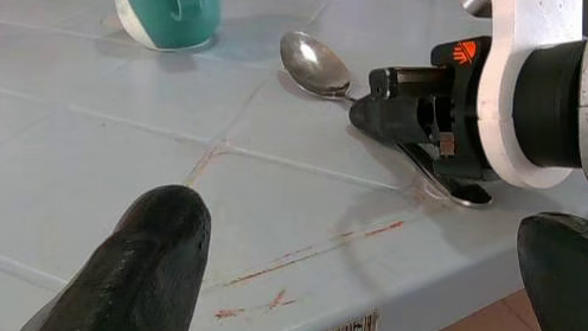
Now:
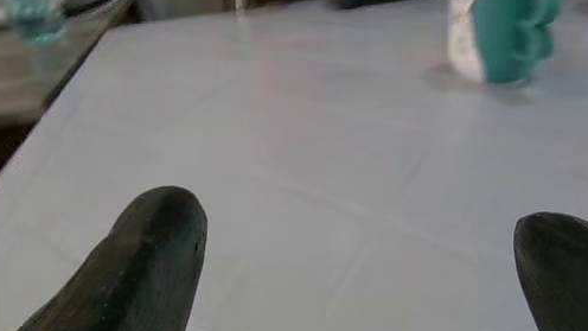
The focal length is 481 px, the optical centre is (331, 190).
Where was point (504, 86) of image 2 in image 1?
[177, 51]
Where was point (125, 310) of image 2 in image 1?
on the gripper
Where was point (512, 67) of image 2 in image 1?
[178, 29]
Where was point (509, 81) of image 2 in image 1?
[182, 46]
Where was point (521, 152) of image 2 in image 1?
[137, 123]
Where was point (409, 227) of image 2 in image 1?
out of view
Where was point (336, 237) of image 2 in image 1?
out of view
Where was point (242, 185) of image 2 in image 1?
out of view
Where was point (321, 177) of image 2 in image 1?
out of view
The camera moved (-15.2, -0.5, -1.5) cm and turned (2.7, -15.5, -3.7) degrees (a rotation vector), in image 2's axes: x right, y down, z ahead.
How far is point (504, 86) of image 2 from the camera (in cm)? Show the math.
In image 1: (177, 51)
Lens distortion: small
Corrected for the turn = (177, 51) rotated by (-2.7, 15.5, 3.7) degrees = (321, 76)
Shift in x = 321 − 504 = -183 px
Pixels from centre = 321 − 331 = -10 px
Depth = (focal length × move right − pixels from centre × move ahead) / shift = (481 × (-15.2) − (-10) × (-1.5)) / (-183) = (-7311.2 − 15) / (-183) = -7326.2 / (-183) = 40.0 cm
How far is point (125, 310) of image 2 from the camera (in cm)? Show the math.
In image 1: it moves with the camera, so can't triangulate
Depth ≈ 6.3 cm
